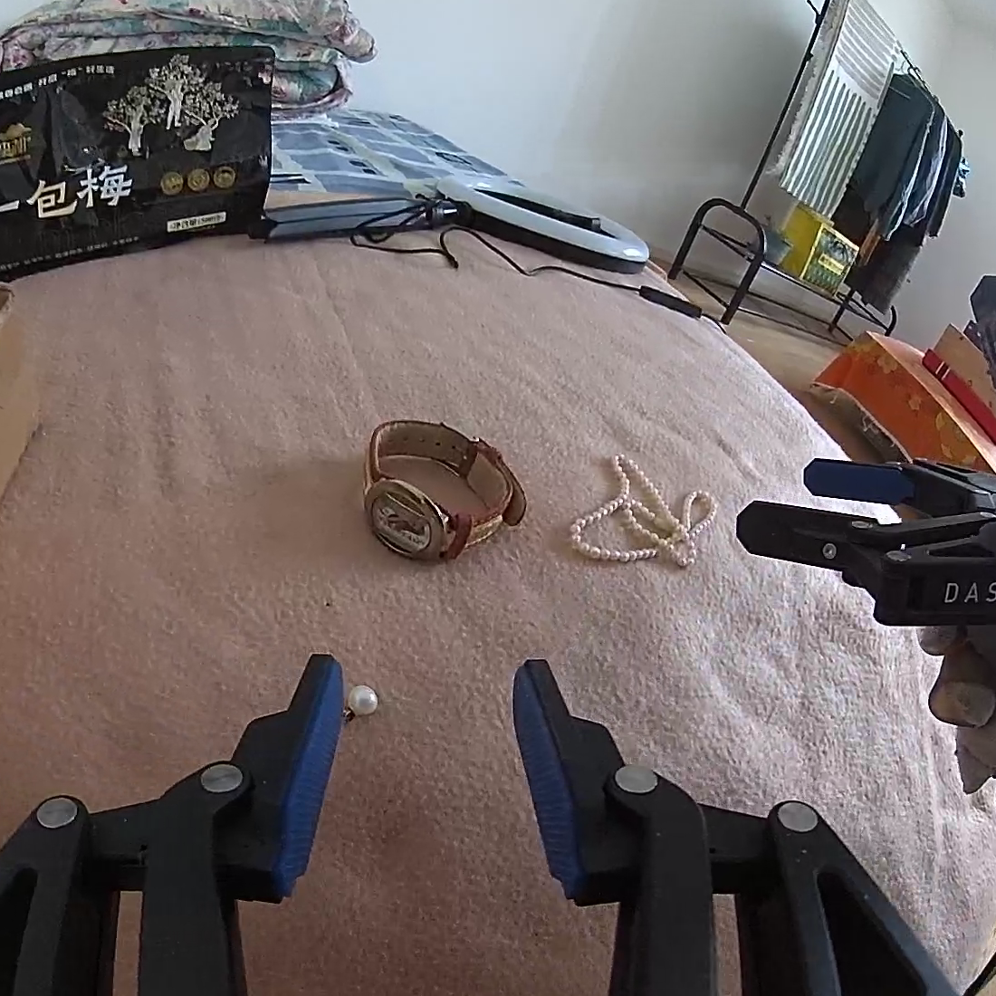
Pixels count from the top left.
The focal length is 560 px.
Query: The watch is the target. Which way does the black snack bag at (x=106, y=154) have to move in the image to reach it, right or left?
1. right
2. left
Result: 1. right
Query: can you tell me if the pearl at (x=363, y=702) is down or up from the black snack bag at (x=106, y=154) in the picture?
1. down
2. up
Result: 1. down
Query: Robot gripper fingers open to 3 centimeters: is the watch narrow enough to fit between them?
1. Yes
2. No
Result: 2. No
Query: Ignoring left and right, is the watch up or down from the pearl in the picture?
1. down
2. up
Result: 2. up
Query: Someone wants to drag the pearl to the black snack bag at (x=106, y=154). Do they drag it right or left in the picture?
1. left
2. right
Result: 1. left
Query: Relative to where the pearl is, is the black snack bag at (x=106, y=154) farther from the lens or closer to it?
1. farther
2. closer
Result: 1. farther
